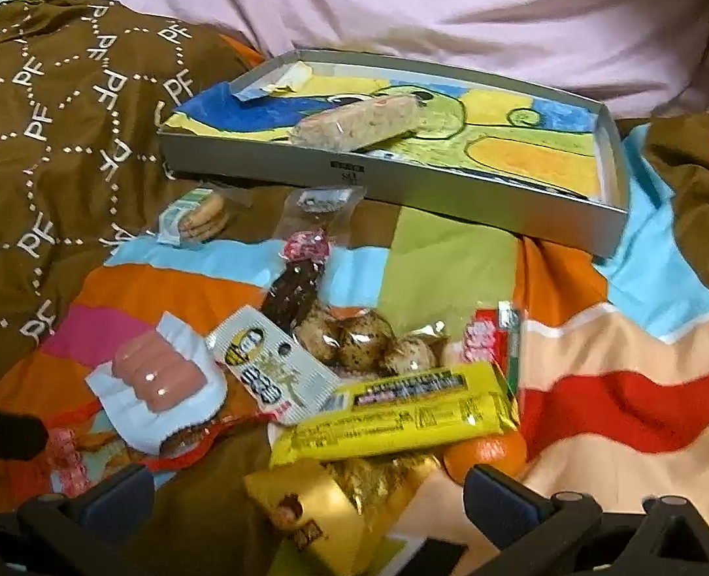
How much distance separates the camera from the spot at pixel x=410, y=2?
45.9 centimetres
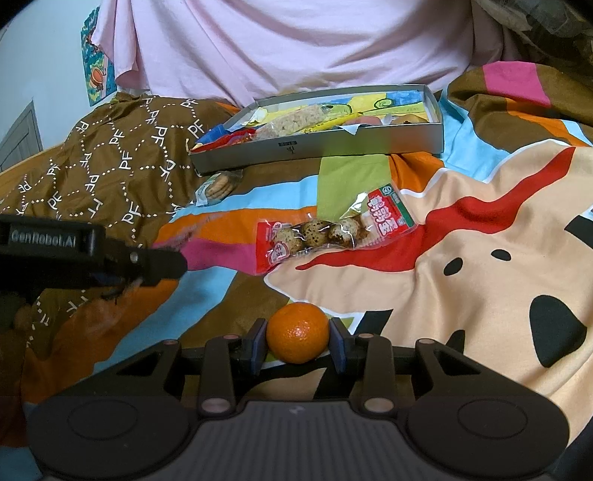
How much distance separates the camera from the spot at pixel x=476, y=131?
27.4 centimetres
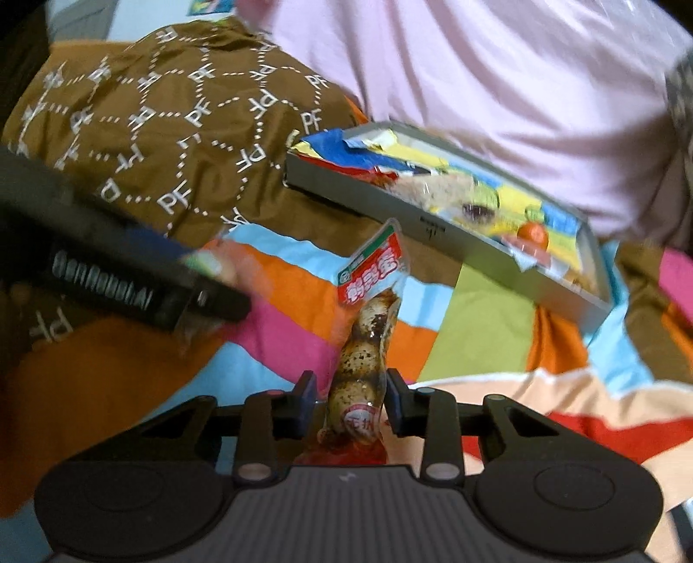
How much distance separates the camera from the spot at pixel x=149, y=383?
15.3 centimetres
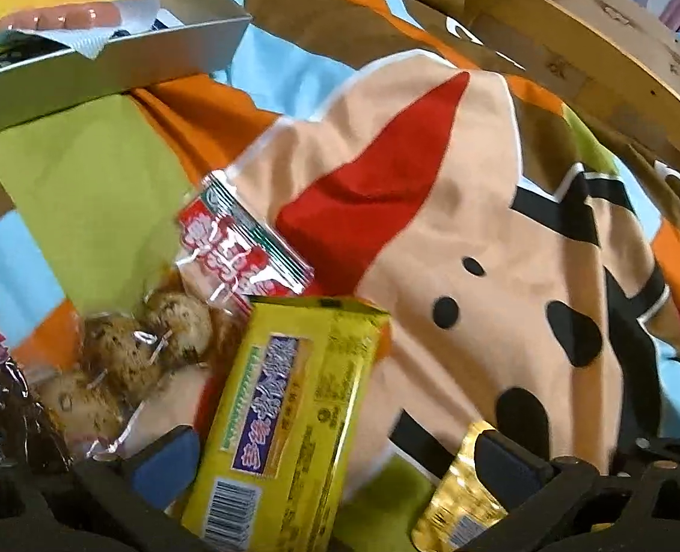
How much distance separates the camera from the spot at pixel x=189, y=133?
20.0 centimetres
